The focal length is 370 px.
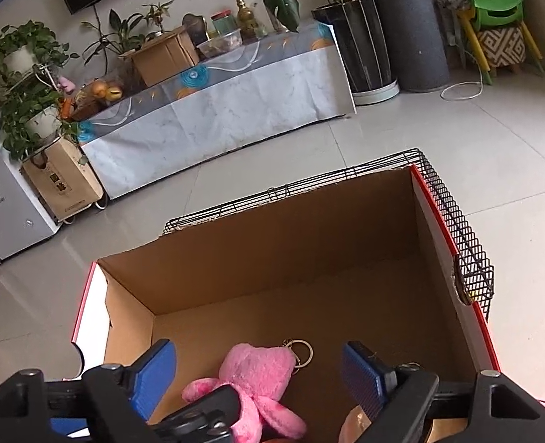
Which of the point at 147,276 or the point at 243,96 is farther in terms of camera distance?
the point at 243,96

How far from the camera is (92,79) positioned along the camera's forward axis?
162.3 cm

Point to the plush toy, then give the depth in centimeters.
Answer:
(259, 379), 28.3 centimeters

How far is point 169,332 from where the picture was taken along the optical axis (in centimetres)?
40.5

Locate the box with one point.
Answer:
[280, 254]

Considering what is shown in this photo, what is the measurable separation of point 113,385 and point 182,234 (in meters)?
0.262

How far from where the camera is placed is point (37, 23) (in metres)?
1.360

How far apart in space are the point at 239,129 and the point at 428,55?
87.3 centimetres

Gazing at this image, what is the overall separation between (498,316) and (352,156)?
0.764 metres

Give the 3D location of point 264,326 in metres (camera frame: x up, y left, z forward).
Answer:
(-0.106, 0.008, 0.370)

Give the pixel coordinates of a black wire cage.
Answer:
[464,234]

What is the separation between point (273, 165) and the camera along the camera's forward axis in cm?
136.6

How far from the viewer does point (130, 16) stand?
1504mm

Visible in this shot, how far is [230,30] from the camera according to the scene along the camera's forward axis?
1.510 m

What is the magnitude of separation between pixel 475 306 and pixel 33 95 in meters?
1.826

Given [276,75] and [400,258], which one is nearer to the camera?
[400,258]

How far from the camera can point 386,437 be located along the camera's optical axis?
0.193 feet

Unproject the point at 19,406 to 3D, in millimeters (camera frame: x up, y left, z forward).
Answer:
(-42, 60, 65)

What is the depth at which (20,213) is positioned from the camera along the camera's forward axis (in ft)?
5.162
